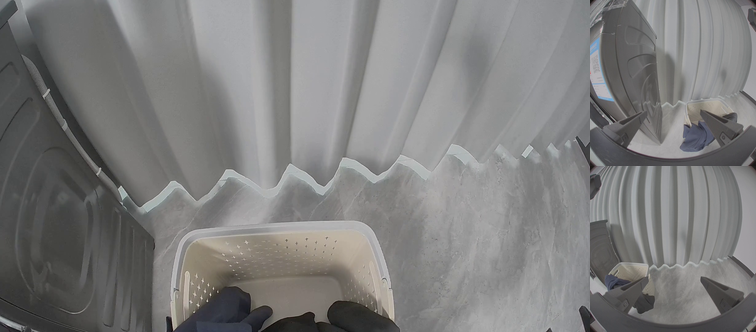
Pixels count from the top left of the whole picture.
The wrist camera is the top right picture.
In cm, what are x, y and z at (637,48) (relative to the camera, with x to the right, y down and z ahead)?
(-10.3, -10.0, 12.8)

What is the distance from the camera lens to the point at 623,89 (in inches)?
3.42

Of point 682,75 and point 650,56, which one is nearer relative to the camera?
point 650,56

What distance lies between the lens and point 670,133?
457 millimetres

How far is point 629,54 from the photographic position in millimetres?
102

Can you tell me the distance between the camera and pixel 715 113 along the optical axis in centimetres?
45.5

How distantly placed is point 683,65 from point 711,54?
1.132ft

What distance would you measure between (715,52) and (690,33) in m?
0.40

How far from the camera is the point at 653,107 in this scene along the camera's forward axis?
303 mm

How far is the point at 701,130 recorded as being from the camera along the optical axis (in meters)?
0.21

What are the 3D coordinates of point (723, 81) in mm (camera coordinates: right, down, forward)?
(822, -22, 716)

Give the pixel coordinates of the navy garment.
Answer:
(696, 138)

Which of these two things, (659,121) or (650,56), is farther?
(659,121)

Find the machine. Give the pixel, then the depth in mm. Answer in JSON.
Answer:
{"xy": [633, 71], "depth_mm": 126}

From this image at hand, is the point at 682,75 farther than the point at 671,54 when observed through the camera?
Yes

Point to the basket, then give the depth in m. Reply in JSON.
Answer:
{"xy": [707, 105], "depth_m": 0.459}

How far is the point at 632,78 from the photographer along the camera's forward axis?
0.400ft

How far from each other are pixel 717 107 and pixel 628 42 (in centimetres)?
72.7

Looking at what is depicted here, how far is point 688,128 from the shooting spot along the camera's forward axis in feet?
0.79

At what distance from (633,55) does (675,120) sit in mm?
719
